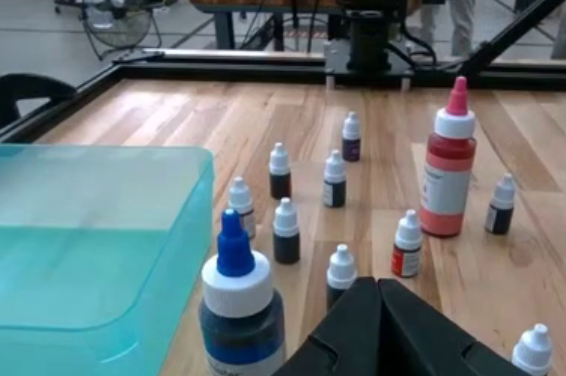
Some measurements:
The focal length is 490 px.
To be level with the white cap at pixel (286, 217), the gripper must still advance twenty-two centimetres.
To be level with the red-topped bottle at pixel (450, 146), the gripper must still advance twenty-five centimetres.
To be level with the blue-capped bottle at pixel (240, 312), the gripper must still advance six centimetres.
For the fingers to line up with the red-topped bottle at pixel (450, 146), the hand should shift seven centimetres right.
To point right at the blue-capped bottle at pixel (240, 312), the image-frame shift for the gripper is down.
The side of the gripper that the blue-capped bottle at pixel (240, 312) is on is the left.
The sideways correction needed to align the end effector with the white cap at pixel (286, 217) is five centimetres left.
